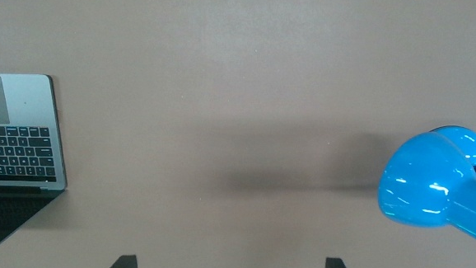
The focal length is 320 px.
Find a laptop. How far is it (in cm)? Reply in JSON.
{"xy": [27, 170], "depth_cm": 58.3}
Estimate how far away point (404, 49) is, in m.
0.518
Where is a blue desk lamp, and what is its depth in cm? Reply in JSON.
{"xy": [433, 185], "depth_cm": 32.4}
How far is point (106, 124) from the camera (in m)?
0.564
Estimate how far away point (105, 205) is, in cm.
60.5
